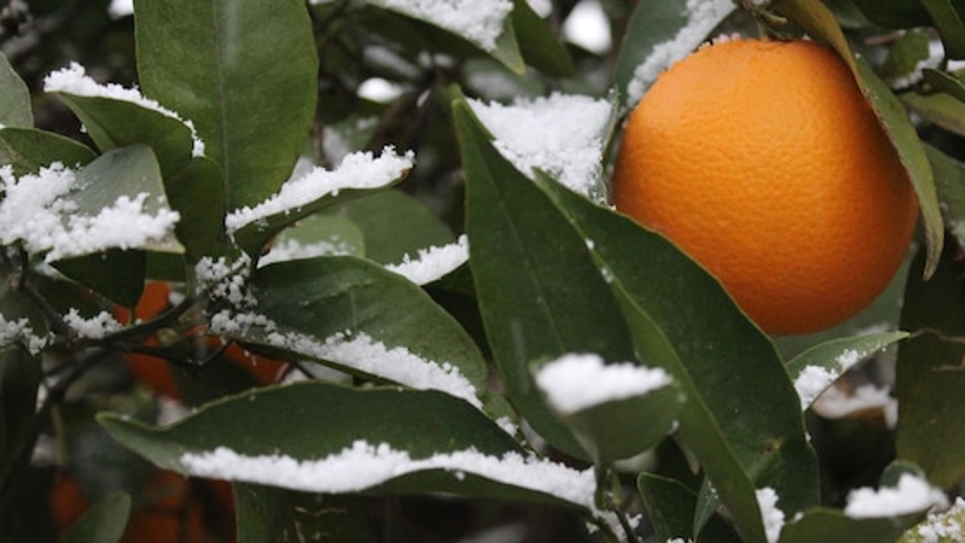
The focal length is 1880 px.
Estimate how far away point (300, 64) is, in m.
0.452
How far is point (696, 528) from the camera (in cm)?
42.2
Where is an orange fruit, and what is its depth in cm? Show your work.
Pixel: (772, 178)
Endpoints: (661, 75), (882, 286)
Span in pixels = sqrt((882 - 661)^2 + (286 - 75)^2) = 306 px
Real span ≈ 7.8 cm
Depth = focal length * real span / span in pixels = 1880 * 7.8 / 306 = 47.9 cm
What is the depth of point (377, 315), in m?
0.444
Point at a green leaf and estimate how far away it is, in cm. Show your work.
Pixel: (353, 434)
Endpoints: (101, 421), (592, 476)
Span in pixels = sqrt((592 - 101)^2 + (476 - 421)^2) = 494 px
Real span ≈ 10.3 cm
Depth = focal length * real span / span in pixels = 1880 * 10.3 / 494 = 39.2 cm
